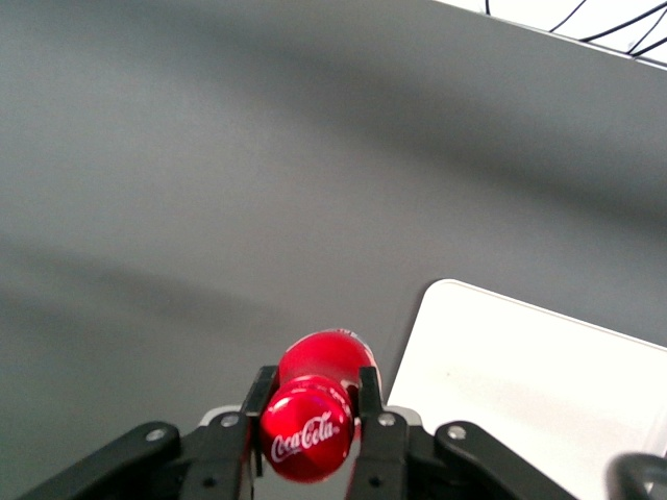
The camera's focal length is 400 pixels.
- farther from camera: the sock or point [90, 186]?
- The camera can't see the sock from here.
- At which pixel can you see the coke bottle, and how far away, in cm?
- [311, 421], 11.6 cm
